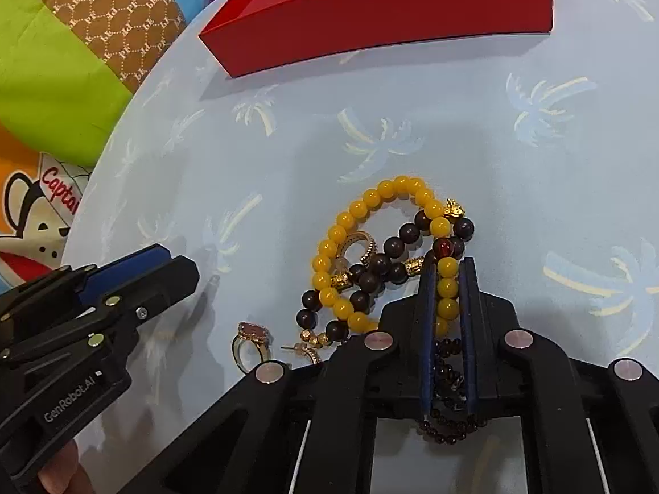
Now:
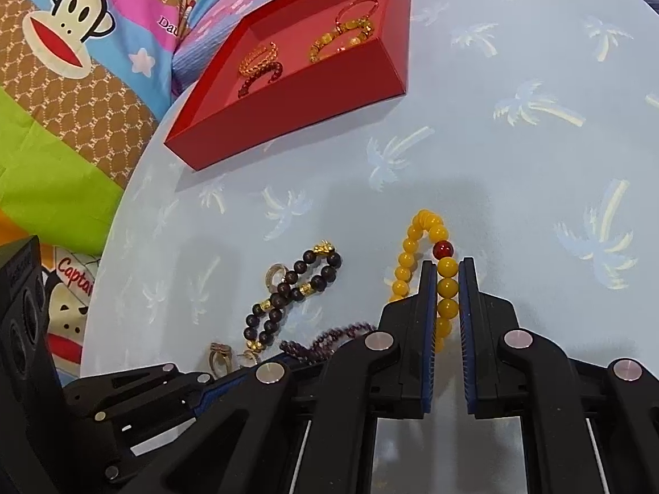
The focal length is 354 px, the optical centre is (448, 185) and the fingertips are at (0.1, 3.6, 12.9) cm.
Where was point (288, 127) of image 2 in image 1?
[378, 39]
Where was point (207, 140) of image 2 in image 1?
[255, 40]
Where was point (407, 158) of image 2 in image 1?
[566, 110]
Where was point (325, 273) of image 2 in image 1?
[449, 246]
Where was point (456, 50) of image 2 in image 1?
[603, 3]
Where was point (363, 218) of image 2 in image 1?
[508, 176]
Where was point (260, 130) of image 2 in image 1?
[336, 37]
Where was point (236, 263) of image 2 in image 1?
[287, 209]
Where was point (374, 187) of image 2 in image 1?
[522, 138]
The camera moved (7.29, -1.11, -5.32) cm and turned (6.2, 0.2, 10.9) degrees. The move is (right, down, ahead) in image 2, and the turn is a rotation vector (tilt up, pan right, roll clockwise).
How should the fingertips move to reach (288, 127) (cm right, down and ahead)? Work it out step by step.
Same point in image 1: (378, 39)
Lens distortion: too large to triangulate
Estimated depth: about 26.0 cm
Right of the camera: about -12.8 cm
Down from the camera: about -4.7 cm
From the fingertips = (right, down, depth) - fingertips = (-12.8, -4.7, 26.0) - (0.1, 3.6, 12.9) = (-12.9, -8.3, 13.1) cm
Is that point where the fingertips would close? no
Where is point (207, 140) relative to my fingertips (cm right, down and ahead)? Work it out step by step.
Same point in image 1: (255, 40)
Lens distortion: too large to triangulate
Estimated depth: about 25.9 cm
Right of the camera: about -21.4 cm
Down from the camera: about -4.1 cm
From the fingertips = (right, down, depth) - fingertips = (-21.4, -4.1, 25.9) - (0.1, 3.6, 12.9) = (-21.5, -7.7, 13.0) cm
Is that point where the fingertips would close? no
